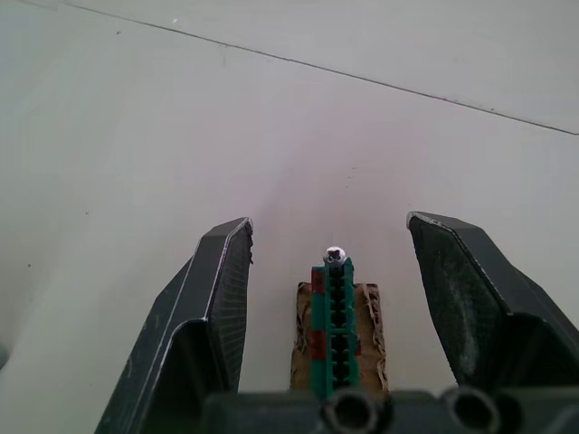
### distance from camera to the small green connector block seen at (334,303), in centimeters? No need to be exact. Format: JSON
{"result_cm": 9}

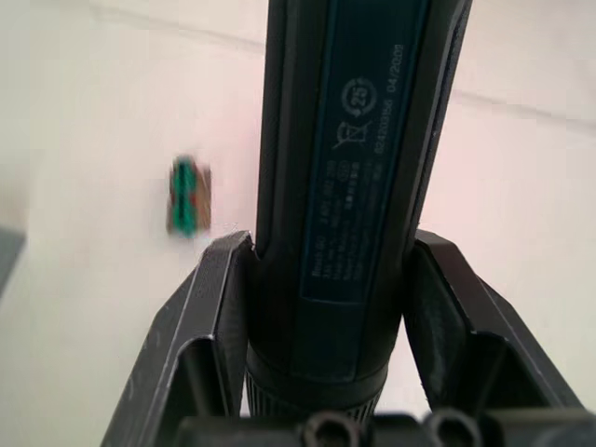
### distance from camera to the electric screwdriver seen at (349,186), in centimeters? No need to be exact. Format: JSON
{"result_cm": 6}

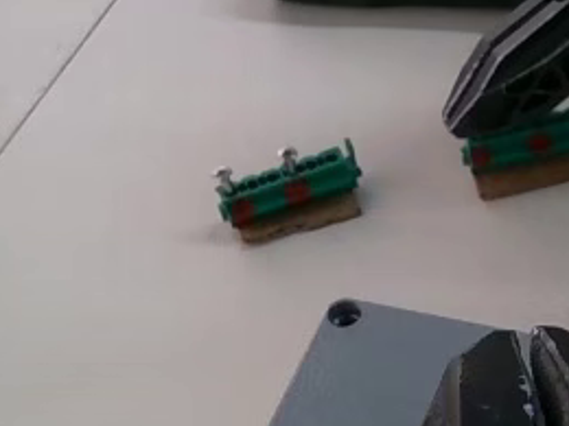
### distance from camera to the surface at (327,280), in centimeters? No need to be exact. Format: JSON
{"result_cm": 28}

